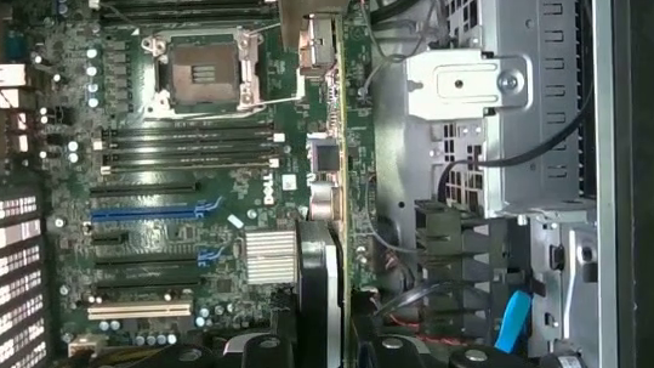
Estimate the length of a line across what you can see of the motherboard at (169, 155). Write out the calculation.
Physical size ≈ 29.2 cm
Edge pixels: (31, 161), (373, 148)
Size in the image = √((373 - 31)² + (161 - 148)²) = 342 px
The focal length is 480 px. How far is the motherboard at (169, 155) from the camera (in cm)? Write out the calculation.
Depth = focal length · physical size / size in the image = 480 · 29.2 / 342 = 41.0 cm
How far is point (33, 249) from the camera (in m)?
0.39
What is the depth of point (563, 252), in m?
0.32
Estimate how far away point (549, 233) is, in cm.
33.3
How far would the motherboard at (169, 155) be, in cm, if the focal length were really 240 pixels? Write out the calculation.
Depth = focal length · physical size / size in the image = 240 · 29.2 / 342 = 20.5 cm
